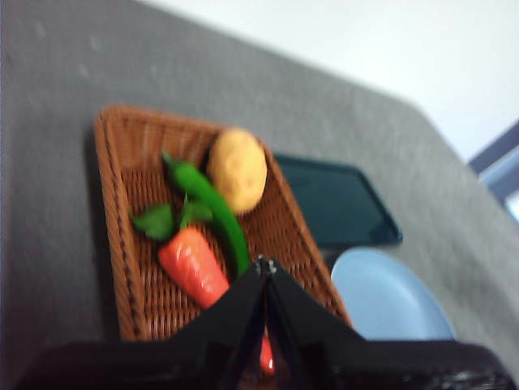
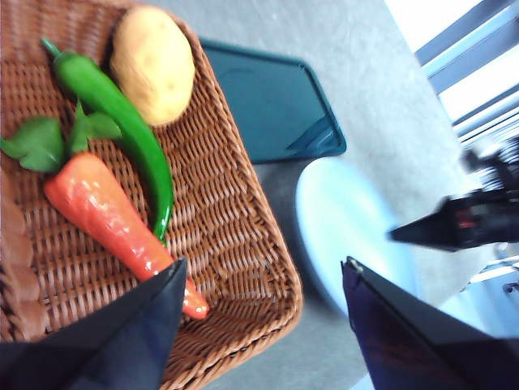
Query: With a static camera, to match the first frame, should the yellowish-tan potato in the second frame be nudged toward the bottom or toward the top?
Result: toward the bottom
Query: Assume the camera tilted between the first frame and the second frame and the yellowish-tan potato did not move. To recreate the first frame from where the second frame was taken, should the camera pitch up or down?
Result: up
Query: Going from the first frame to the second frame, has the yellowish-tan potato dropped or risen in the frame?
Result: risen
